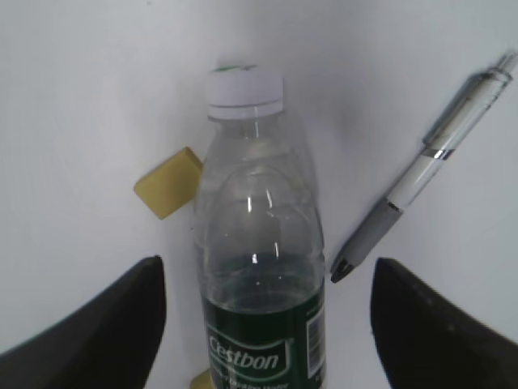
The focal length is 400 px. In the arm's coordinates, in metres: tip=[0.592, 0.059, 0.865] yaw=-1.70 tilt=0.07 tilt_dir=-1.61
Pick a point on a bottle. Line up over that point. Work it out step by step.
Bottle: at (260, 241)
Going straight down, the gripper lands at: (257, 222)
Error right in the image ~ 0.001 m
Error up in the image ~ -0.005 m
Image right, in the arm's axes = (cos(yaw), sin(yaw)) = (cos(-1.70), sin(-1.70)) = (-0.129, -0.992)
Image up, in the arm's axes = (-sin(yaw), cos(yaw)) = (0.992, -0.129)
Move = error right * image right + error up * image up = 0.001 * (-0.129, -0.992) + (-0.005) * (0.992, -0.129) = (-0.005, 0.000) m
New position = tip + move = (0.592, 0.059) + (-0.005, 0.000) = (0.587, 0.059) m
Length of the move = sqrt((-0.005)**2 + 0.000**2) = 0.005 m
Lined up before the move (within 0.02 m)? 0.005 < 0.02, so yes
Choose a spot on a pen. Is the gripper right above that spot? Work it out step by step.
Pen: at (482, 88)
Going straight down, the gripper lands at: (257, 222)
Error right in the image ~ 0.108 m
Error up in the image ~ 0.046 m
Image right, in the arm's axes = (cos(yaw), sin(yaw)) = (cos(-1.70), sin(-1.70)) = (-0.129, -0.992)
Image up, in the arm's axes = (-sin(yaw), cos(yaw)) = (0.992, -0.129)
Move = error right * image right + error up * image up = 0.108 * (-0.129, -0.992) + 0.046 * (0.992, -0.129) = (0.032, -0.113) m
New position = tip + move = (0.592, 0.059) + (0.032, -0.113) = (0.624, -0.054) m
Length of the move = sqrt(0.032**2 + (-0.113)**2) = 0.117 m
Lined up (within 0.02 m)? 0.117 >= 0.02, so no
